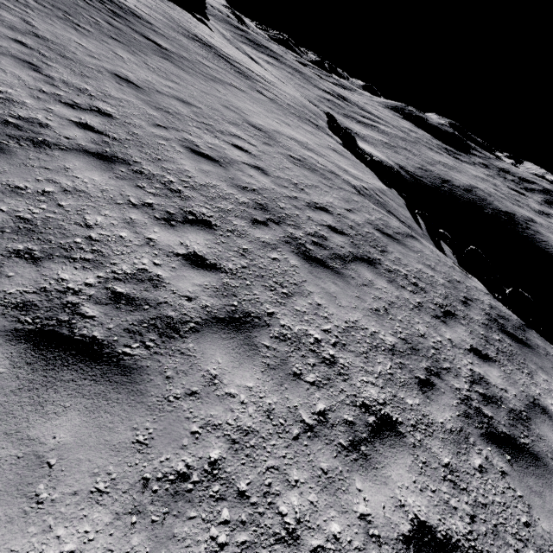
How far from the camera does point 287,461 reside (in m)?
2.65

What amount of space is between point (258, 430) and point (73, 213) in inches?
144

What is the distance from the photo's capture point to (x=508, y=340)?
6.81 m

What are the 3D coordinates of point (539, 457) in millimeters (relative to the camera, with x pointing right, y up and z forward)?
(3970, -2731, 4172)

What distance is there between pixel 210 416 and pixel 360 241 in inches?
232

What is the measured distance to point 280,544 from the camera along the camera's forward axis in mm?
2188

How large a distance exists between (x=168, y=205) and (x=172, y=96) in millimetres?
6809

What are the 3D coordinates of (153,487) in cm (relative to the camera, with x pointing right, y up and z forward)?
(-94, -161, 211)

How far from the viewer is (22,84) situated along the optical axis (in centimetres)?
575

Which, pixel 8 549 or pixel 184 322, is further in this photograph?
pixel 184 322

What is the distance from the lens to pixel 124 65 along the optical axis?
9406 mm

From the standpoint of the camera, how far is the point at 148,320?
3098 mm

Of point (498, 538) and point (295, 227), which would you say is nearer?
point (498, 538)

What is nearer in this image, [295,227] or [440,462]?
[440,462]

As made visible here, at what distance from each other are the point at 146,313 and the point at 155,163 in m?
3.85

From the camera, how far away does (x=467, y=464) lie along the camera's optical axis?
352cm

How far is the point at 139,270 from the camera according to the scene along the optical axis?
3.54 metres

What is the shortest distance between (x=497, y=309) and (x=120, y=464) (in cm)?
955

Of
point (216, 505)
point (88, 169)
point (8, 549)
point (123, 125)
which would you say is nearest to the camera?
point (8, 549)

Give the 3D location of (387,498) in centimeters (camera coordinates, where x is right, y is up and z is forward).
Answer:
(112, -224, 280)

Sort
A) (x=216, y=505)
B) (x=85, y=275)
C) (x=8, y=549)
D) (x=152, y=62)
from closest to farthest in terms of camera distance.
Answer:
(x=8, y=549)
(x=216, y=505)
(x=85, y=275)
(x=152, y=62)

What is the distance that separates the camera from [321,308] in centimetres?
456

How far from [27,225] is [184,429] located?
306 centimetres
